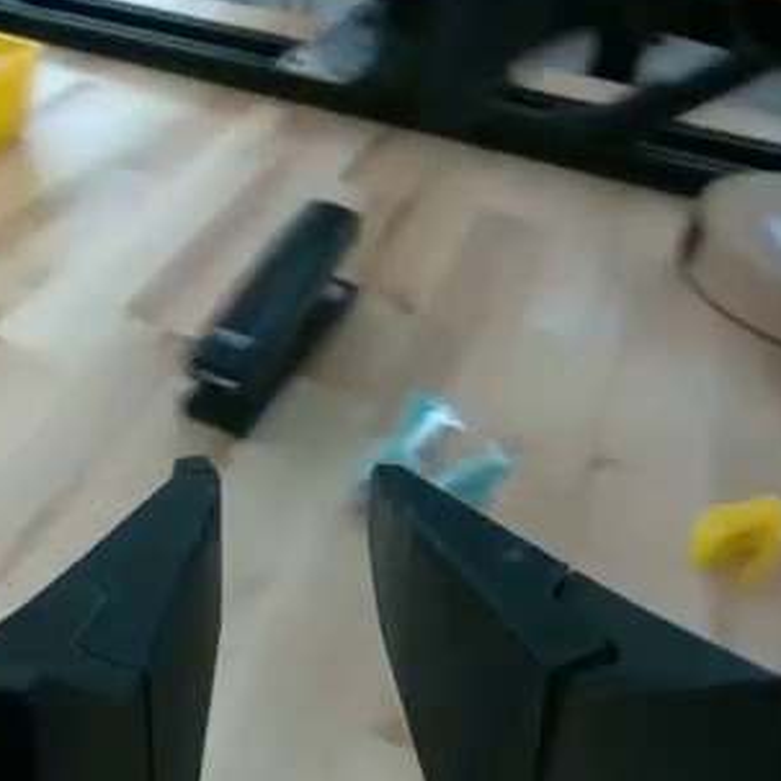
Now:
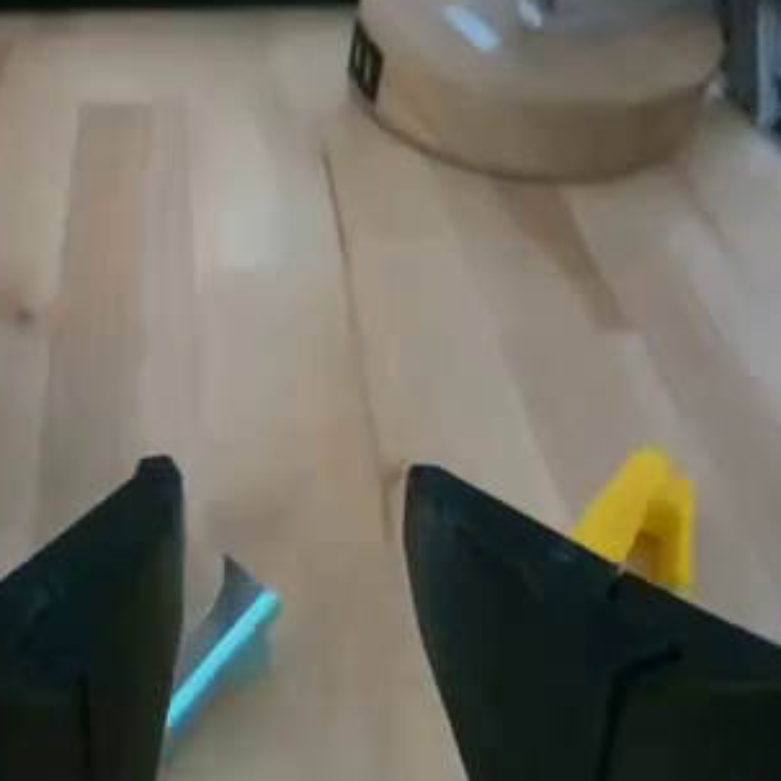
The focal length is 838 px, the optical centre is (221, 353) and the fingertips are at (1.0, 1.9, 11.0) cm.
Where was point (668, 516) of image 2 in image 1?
[772, 535]
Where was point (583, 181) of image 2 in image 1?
out of view
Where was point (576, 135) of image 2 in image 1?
out of view
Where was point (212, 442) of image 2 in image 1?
[492, 405]
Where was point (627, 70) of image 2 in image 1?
out of view
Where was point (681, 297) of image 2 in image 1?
out of view
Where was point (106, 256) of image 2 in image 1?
[467, 296]
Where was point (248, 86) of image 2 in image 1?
[598, 230]
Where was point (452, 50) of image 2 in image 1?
[760, 243]
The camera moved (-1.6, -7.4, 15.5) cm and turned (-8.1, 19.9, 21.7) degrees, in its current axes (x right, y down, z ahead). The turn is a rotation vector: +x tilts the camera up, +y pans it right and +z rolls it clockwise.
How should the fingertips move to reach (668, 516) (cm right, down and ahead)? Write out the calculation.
In image 1: (772, 535)
Lens distortion: small
Without the rotation = (772, 535) rotated by (8.1, -19.9, -21.7) degrees = (427, 265)
Shift in y = 265 − 516 = -251 px
Pixels from centre = 265 − 353 = -88 px
Depth = (focal length × move down − pixels from centre × move ahead) / shift = (838 × (-7.4) − (-88) × 15.5) / (-251) = (-6201.2 − (-1364)) / (-251) = -4837.2 / (-251) = 19.3 cm
Right of the camera = (x − centre x) × depth / focal length = (668 − 221) × 19.3 / 838 = 10.3 cm
Down from the camera = (y − centre y) × depth / focal length = (516 − 353) × 19.3 / 838 = 3.8 cm
Offset = (right, down, depth) − fingertips = (10.3, 3.8, 19.3) − (1.0, 1.9, 11.0) = (9.3, 1.9, 8.3) cm
If I closed now, would that point be between the fingertips? no
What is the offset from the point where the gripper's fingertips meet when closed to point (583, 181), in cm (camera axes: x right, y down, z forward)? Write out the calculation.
In image 1: out of view, so can't triangulate
Depth ≈ 30.3 cm
Right of the camera = (x − centre x) × depth / focal length = (583 − 221) × 30.3 / 838 = 13.1 cm
Down from the camera = (y − centre y) × depth / focal length = (181 − 353) × 30.3 / 838 = -6.2 cm
Offset = (right, down, depth) − fingertips = (13.1, -6.2, 30.3) − (1.0, 1.9, 11.0) = (12.1, -8.1, 19.3) cm
If I closed now, would that point be between the fingertips? no
